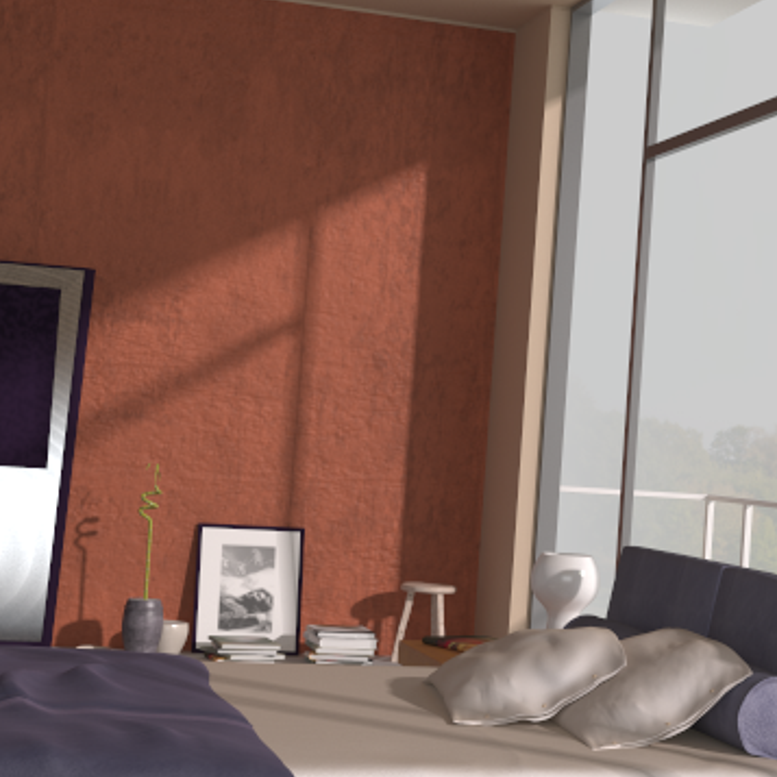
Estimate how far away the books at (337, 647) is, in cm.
818.3
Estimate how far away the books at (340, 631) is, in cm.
819.2
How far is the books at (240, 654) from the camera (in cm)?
808.4
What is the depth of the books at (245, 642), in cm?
807.8
